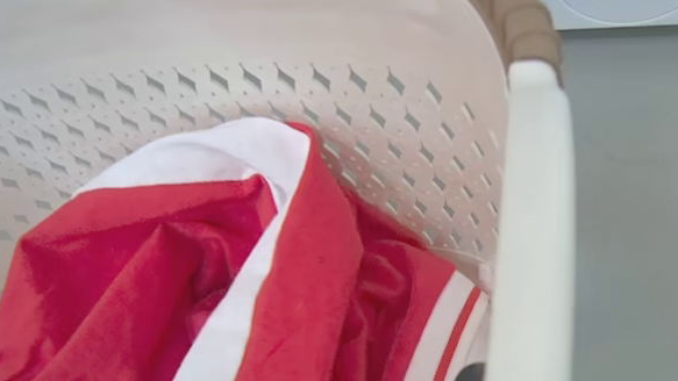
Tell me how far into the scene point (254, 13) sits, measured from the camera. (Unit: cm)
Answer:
Maybe 16.4cm.
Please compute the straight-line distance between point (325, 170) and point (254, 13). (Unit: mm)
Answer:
About 48mm, straight-line.
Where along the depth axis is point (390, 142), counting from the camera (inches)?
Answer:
7.1in from the camera.
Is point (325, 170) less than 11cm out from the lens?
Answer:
nope
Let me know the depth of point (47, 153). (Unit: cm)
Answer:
About 24.5cm.
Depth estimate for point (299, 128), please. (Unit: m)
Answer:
About 0.189m from the camera.
